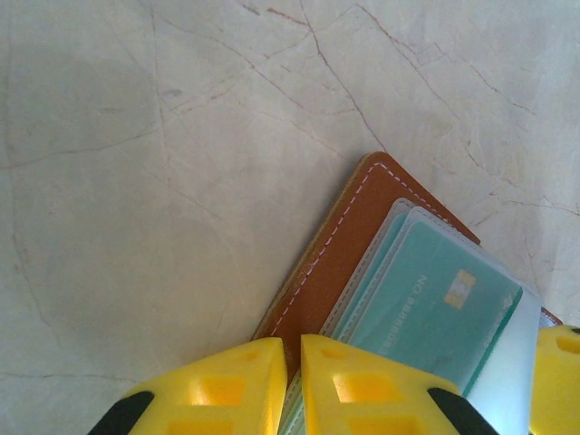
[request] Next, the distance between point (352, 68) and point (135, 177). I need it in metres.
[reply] 0.056 metres
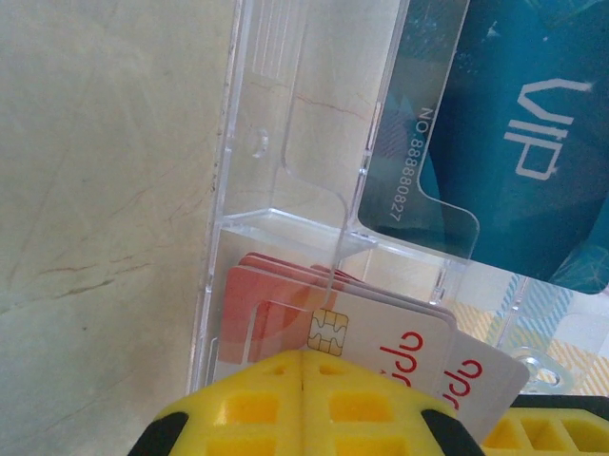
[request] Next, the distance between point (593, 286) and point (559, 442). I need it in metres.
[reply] 0.045 metres
